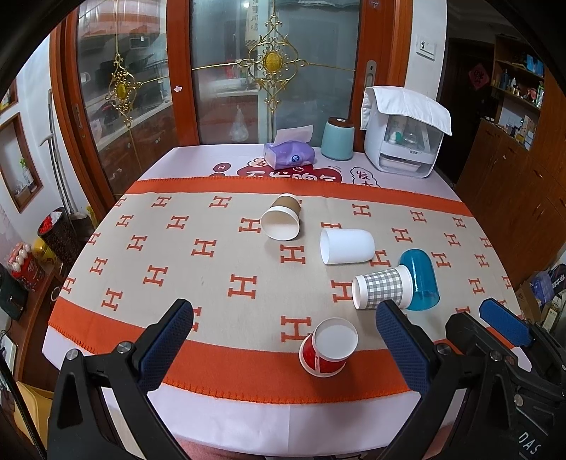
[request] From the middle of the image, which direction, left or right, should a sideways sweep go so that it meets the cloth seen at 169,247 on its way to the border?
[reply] Left.
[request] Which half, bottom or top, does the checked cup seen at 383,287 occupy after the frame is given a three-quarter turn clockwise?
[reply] Top.
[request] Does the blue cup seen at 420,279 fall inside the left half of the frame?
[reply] No.
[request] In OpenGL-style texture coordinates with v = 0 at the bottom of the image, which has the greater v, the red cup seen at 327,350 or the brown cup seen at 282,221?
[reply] The brown cup.
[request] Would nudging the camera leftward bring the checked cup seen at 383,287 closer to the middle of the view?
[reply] No.
